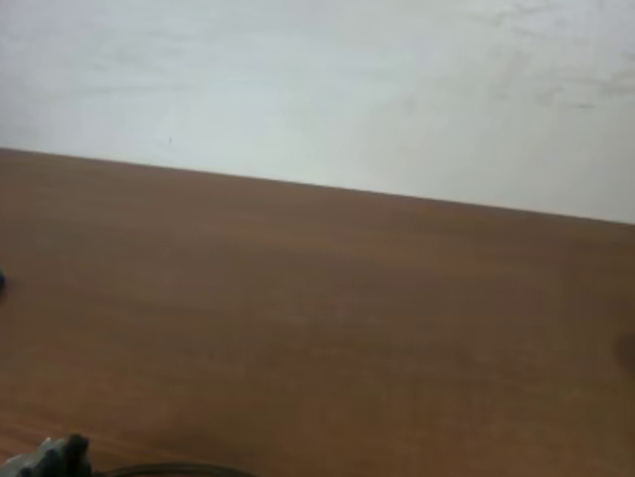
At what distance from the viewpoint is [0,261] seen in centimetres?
50.2

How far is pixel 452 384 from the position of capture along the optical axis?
364 mm

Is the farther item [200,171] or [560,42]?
[200,171]

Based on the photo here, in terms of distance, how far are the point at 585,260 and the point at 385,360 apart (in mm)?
241

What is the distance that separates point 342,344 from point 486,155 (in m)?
0.29

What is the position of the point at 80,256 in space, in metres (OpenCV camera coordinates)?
(-0.198, 0.016, 0.512)

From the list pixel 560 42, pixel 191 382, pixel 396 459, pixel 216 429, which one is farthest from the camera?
pixel 560 42

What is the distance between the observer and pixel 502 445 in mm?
317

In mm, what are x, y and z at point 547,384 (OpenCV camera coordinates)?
(150, 95, 363)

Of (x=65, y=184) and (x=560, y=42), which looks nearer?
(x=560, y=42)

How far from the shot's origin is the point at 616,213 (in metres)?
0.58

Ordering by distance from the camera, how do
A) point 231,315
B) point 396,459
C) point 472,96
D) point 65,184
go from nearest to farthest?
point 396,459, point 231,315, point 472,96, point 65,184

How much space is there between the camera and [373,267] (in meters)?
0.50

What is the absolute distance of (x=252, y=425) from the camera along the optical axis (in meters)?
0.34

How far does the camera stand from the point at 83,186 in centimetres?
65.0

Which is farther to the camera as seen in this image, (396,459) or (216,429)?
(216,429)

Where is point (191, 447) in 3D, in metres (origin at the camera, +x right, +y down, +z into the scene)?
(-0.067, 0.114, 0.321)

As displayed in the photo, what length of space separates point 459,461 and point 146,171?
0.50m

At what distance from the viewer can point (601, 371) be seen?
0.37m

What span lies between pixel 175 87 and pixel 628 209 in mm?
497

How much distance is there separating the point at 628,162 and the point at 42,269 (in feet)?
1.77

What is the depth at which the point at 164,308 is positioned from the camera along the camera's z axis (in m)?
0.44

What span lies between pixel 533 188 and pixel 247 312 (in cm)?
33.4
